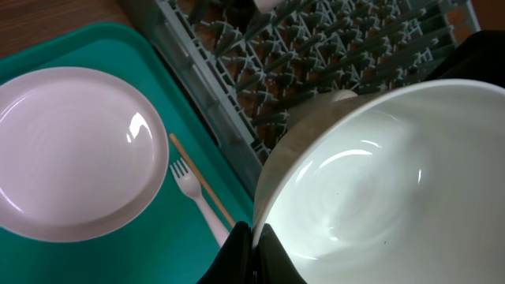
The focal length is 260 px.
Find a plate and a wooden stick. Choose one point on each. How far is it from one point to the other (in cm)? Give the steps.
Plate: pixel (84, 143), depth ~ 29.0 cm
Wooden stick: pixel (190, 162), depth ~ 33.7 cm
Difference in the image plane ~ 11.2 cm
Depth difference = 33.7 - 29.0 = 4.7 cm
Straight-line distance = sqrt(difference in the image plane**2 + depth difference**2) = sqrt(11.2**2 + 4.7**2) = 12.1 cm
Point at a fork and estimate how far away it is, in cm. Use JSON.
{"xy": [186, 180], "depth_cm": 33.3}
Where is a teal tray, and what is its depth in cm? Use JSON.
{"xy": [160, 251], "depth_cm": 32.4}
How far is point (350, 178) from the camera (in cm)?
13.5
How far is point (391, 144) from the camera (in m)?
0.13
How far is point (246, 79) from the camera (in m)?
0.33
